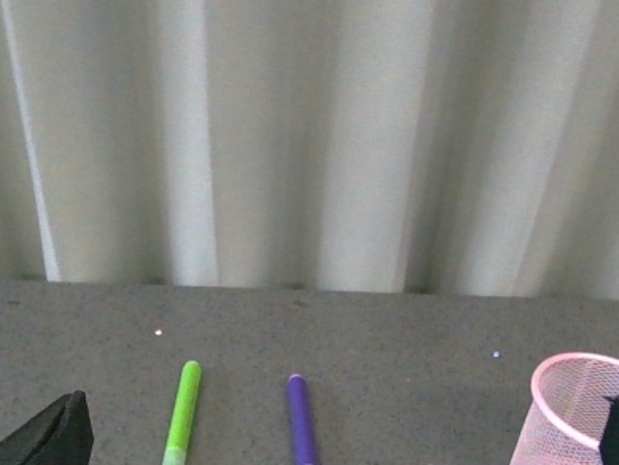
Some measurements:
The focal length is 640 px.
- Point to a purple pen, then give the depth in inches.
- <304, 441>, 17.8 inches
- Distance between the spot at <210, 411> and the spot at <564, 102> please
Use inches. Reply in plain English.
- Looks like 15.4 inches.
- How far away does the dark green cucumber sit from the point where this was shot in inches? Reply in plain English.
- I can't find the dark green cucumber in this picture.
